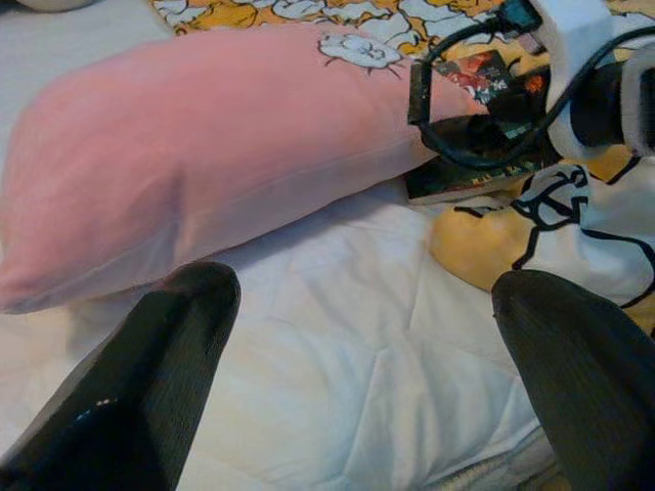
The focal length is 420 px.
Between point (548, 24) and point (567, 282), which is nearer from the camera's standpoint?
point (567, 282)

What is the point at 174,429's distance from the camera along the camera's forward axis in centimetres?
6.9

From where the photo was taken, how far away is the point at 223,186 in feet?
0.987

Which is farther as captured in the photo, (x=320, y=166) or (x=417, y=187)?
(x=417, y=187)

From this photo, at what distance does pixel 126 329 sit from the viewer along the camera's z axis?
0.067 m

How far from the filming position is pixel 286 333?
321 millimetres

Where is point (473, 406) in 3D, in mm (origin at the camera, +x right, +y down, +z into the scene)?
(107, 124, 319)

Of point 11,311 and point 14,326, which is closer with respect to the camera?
point 11,311

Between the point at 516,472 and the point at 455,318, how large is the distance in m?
0.166

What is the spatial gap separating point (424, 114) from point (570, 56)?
0.092 metres

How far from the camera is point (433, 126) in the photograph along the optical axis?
0.966 feet

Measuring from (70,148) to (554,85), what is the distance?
0.310m

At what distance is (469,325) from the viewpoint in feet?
1.103

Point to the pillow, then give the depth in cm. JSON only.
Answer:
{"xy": [204, 153], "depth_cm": 29.0}

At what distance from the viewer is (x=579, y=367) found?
0.070 metres

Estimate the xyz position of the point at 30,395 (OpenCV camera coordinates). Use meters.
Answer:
(-0.212, 0.104, 0.287)

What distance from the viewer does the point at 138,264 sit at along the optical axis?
0.298m

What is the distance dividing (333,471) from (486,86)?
0.430m
